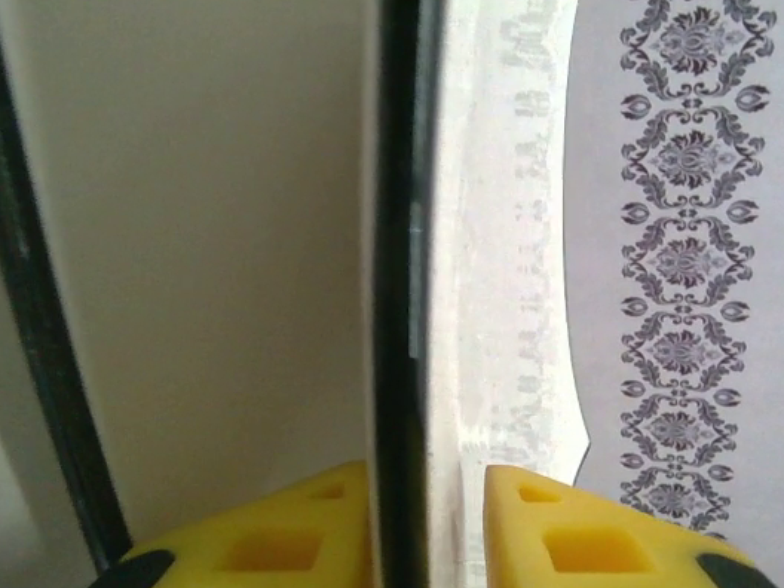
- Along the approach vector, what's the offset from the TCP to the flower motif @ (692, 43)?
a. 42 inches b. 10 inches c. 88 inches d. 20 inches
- b.
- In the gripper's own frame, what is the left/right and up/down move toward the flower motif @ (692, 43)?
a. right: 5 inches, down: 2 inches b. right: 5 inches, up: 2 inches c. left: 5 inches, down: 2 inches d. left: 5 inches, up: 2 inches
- b.
